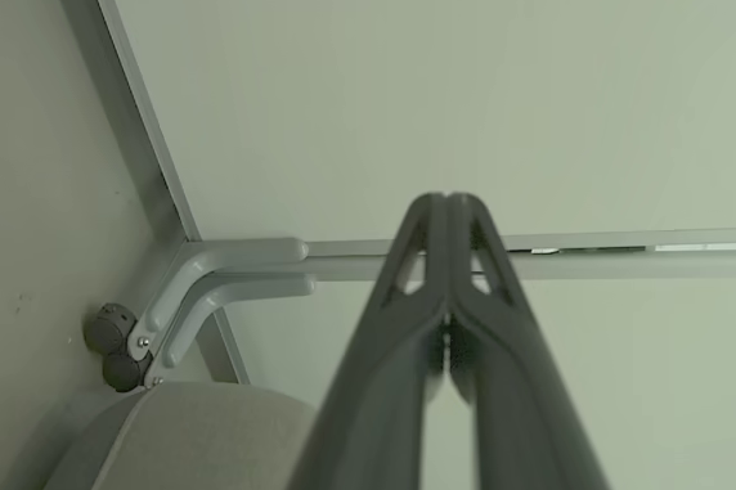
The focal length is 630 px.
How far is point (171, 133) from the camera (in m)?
0.826
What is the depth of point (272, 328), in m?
1.016
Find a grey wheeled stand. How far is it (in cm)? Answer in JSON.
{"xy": [206, 281], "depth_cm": 94.6}
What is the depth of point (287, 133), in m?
0.815
